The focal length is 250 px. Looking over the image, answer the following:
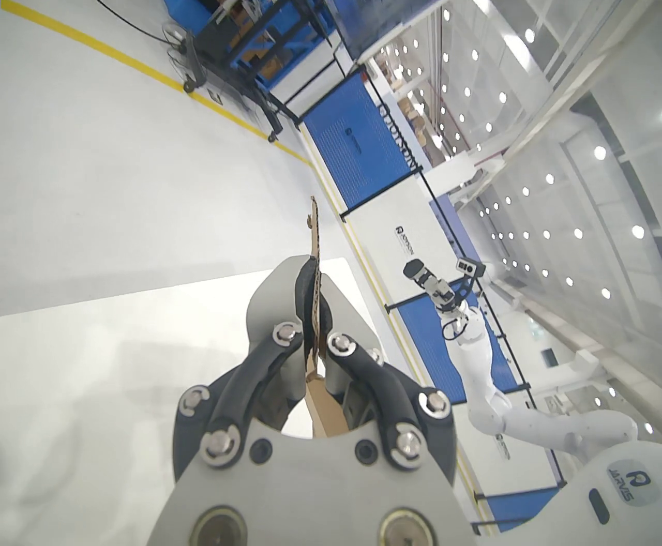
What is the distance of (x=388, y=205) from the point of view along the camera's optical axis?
3.160 metres

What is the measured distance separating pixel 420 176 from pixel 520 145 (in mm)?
2926

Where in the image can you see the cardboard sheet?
(315, 244)

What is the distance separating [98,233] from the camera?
826mm

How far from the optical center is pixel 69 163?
2.718 feet

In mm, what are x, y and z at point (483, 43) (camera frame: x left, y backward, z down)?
(-2774, -3745, -3880)

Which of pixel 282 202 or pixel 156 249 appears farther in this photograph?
pixel 282 202

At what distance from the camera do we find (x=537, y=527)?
416 mm

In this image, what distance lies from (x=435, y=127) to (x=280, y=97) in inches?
157.13

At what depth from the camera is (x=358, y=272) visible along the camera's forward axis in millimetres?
3050

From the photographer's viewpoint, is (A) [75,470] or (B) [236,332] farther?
(B) [236,332]

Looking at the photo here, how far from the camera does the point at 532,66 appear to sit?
3.326 metres

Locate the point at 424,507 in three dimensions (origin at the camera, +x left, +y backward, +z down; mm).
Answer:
(-22, -47, 47)

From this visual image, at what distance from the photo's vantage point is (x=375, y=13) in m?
1.834

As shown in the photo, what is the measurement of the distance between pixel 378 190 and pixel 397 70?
3.433 metres

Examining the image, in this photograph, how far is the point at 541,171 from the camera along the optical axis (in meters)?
4.491

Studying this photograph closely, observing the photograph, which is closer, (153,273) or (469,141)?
(153,273)

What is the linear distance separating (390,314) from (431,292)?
2838 millimetres
